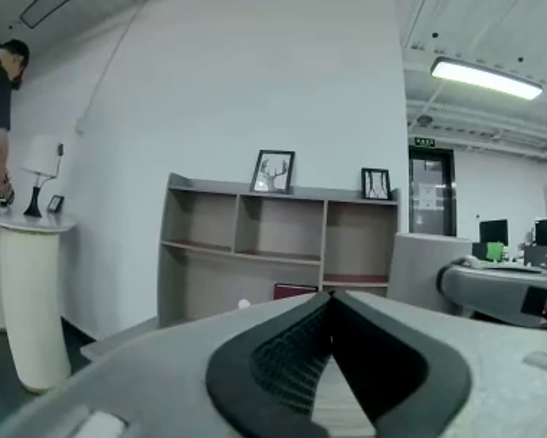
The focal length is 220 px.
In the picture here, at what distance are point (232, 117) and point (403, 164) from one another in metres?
0.798

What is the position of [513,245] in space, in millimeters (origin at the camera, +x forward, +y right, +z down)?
(2416, 4169, 688)

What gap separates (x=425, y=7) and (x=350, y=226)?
6.141ft

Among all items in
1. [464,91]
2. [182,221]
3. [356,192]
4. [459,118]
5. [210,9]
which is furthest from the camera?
[459,118]

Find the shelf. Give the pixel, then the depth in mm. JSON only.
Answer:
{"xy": [265, 239], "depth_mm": 887}

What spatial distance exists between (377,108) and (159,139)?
1080mm

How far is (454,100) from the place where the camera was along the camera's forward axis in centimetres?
181.8

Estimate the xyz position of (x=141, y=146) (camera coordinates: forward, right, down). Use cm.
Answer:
(108.8, -71.2, -35.5)

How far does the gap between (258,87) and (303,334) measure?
1.091m

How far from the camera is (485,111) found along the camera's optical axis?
1716 mm

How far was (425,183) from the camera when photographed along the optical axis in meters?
3.018

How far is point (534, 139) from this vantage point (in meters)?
1.853

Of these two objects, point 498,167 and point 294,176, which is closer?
point 294,176

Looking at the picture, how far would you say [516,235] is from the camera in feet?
7.866

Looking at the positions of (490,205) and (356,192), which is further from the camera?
(490,205)

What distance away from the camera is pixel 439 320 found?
0.065 metres

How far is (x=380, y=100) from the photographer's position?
2.599 feet

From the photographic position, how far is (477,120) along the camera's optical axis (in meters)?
1.856
